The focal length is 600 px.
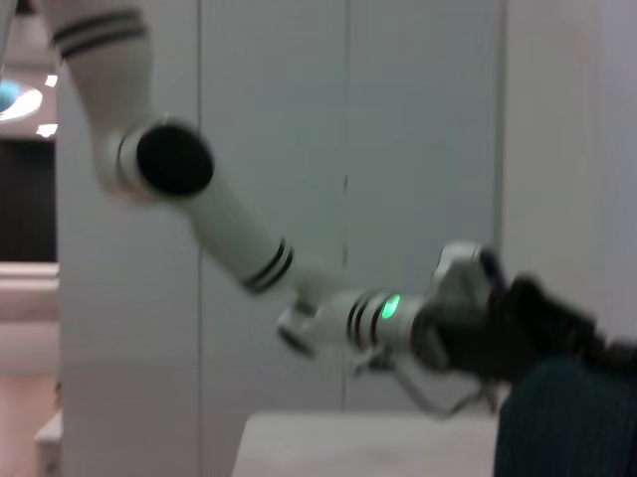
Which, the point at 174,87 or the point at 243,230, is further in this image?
the point at 174,87

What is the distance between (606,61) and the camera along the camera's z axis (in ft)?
3.249

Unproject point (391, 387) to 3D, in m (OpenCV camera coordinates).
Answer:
(0.174, 0.384, 1.583)

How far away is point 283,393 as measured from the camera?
5.268 feet

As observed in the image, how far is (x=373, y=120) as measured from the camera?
151.4 cm

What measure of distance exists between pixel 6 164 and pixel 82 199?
2097mm

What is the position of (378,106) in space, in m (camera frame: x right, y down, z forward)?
(0.134, -0.337, 1.511)

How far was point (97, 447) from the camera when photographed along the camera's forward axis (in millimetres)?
1638

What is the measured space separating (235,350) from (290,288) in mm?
1140

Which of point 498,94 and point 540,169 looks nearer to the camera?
point 540,169

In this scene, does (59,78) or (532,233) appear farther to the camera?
(59,78)

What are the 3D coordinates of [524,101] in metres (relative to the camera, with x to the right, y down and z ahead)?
(0.439, -0.309, 1.342)

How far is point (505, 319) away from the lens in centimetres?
35.9

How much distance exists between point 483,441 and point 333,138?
3.191ft

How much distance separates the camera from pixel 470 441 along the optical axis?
0.699 metres

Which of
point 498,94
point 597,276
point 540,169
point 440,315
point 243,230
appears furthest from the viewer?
point 498,94

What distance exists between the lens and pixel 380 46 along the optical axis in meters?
1.503

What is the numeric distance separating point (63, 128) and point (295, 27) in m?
0.652

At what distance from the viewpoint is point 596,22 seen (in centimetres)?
102.1

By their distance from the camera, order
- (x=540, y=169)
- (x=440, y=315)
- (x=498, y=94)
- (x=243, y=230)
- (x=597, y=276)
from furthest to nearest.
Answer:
(x=498, y=94)
(x=540, y=169)
(x=597, y=276)
(x=243, y=230)
(x=440, y=315)

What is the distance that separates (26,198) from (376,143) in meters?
2.544

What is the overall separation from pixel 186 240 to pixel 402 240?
56.3cm

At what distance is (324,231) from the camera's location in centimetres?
154.5
